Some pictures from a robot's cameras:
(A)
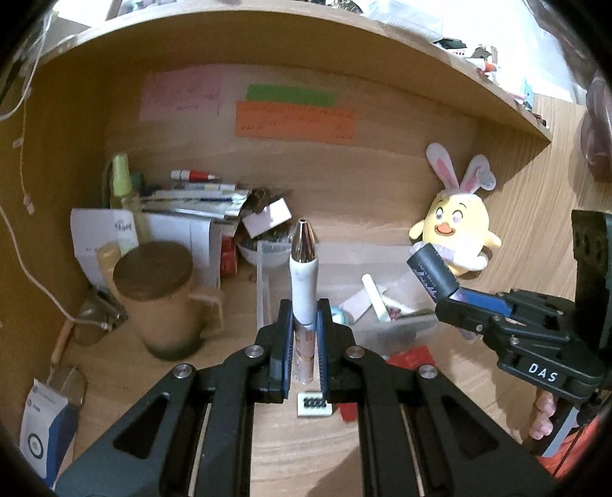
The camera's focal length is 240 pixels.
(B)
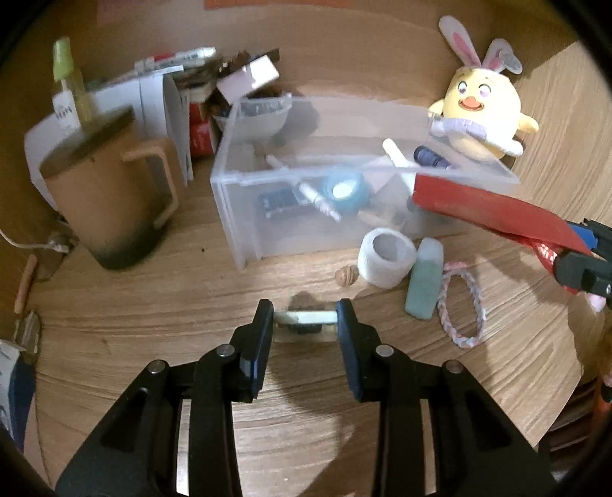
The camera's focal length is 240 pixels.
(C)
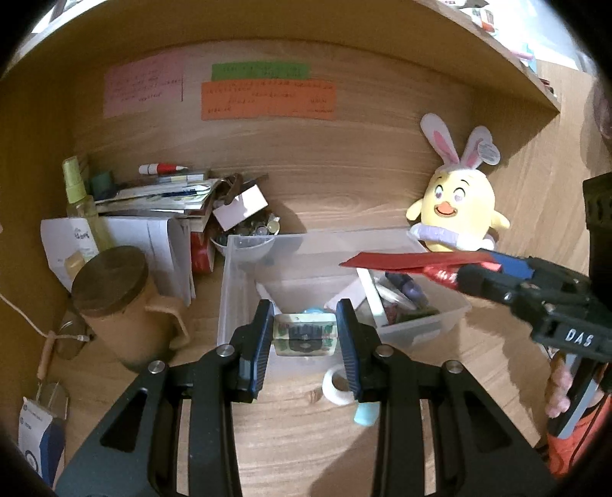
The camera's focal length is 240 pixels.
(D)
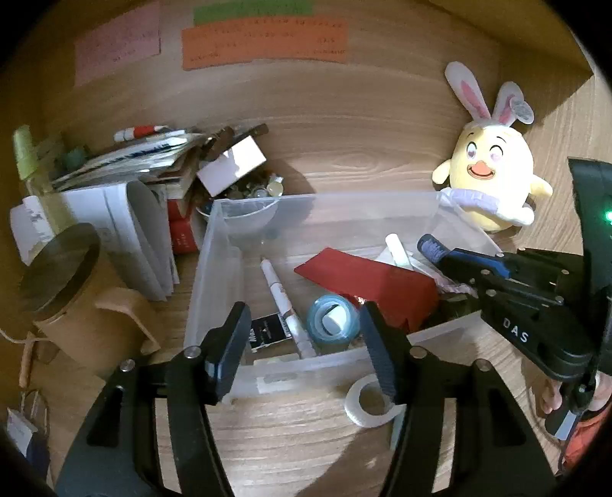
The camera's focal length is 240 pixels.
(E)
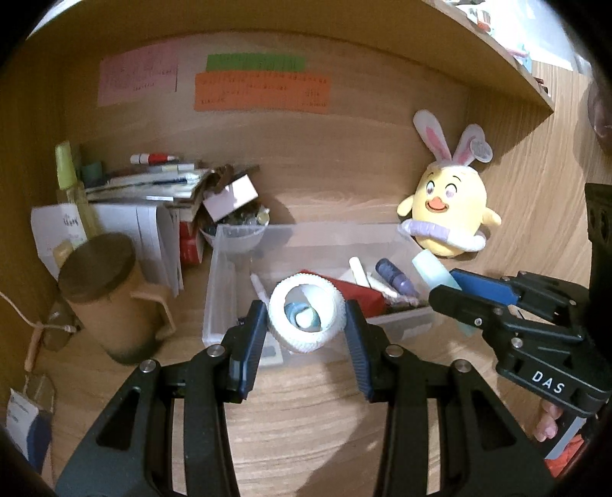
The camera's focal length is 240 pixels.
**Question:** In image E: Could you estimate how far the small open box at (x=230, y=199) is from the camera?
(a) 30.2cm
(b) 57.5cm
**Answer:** a

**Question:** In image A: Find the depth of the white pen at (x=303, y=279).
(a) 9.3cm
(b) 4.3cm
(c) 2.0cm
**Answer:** a

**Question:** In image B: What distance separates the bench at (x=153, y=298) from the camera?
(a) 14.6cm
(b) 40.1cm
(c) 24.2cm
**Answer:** a

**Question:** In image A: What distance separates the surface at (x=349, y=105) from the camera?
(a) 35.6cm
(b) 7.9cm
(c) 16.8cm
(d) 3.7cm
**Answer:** a

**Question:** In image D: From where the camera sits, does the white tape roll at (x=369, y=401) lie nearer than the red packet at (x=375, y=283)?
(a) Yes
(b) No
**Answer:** a

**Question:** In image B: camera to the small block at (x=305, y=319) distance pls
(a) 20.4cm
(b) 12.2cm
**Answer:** b

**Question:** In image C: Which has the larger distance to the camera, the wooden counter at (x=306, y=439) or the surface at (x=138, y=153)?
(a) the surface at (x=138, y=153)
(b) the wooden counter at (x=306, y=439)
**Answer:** a

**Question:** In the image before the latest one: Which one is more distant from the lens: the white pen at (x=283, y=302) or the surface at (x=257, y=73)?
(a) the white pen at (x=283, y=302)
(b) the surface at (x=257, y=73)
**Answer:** b

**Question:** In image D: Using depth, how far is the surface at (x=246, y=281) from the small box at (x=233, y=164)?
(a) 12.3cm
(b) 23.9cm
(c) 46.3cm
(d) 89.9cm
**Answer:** a

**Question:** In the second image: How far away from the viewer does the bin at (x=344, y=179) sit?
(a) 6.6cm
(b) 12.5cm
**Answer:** b

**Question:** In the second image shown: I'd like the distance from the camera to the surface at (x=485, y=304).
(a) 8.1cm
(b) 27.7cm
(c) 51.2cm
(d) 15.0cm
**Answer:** d

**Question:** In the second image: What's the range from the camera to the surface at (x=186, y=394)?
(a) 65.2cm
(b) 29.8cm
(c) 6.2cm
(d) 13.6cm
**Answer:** c

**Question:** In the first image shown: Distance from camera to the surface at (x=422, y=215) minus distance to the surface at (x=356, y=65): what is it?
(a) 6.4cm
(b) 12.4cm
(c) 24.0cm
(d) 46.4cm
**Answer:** c

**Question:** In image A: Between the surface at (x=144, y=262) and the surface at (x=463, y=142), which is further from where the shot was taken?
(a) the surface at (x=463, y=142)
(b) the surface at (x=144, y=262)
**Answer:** a

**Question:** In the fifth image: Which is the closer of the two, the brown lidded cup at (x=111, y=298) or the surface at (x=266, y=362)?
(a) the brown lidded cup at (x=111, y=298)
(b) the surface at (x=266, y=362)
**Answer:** a

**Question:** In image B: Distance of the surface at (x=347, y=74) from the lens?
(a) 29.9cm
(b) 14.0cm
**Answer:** a

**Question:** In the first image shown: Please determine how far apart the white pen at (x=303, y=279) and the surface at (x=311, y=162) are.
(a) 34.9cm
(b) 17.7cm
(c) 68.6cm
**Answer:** a

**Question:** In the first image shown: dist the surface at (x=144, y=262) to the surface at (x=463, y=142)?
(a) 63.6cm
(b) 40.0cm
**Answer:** a

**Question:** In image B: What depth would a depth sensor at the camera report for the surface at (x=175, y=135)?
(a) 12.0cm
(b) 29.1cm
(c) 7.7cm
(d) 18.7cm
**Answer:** d

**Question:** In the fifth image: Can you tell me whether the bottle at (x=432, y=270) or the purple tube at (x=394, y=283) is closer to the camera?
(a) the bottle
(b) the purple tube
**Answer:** a

